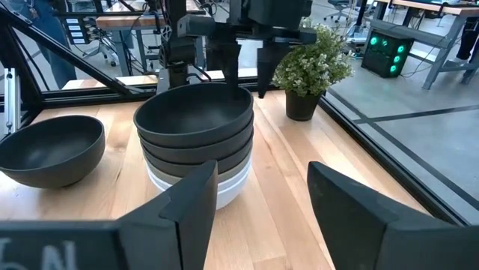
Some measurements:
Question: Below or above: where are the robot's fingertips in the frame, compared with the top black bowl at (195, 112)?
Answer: Below.

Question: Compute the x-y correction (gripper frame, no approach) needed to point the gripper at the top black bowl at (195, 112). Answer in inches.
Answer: Left: 3.1 in, down: 1.8 in.

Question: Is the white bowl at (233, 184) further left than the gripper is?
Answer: Yes.

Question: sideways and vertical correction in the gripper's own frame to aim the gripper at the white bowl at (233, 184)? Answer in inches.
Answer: Left: 0.7 in, down: 4.3 in.

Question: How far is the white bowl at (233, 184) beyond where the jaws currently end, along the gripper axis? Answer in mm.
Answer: 166 mm.

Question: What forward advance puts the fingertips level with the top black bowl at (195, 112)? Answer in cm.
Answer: 27.2 cm.

